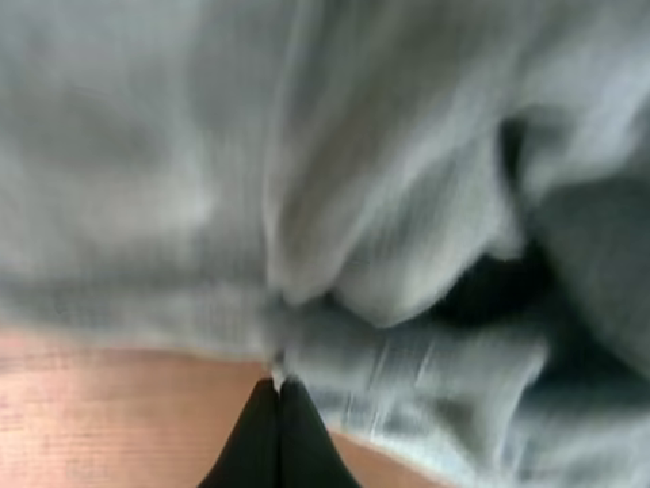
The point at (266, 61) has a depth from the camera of 0.07 metres.
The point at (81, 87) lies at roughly 0.07 metres from the camera.
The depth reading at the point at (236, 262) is 0.09 metres.
